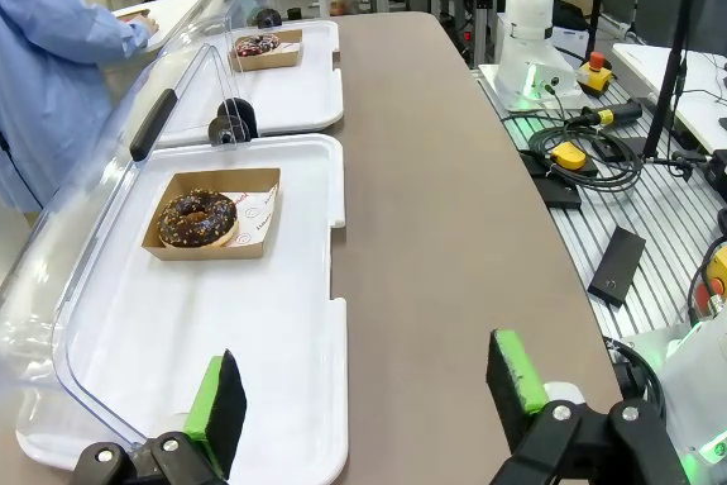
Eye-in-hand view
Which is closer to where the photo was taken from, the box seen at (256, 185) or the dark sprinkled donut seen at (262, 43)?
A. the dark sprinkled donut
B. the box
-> B.
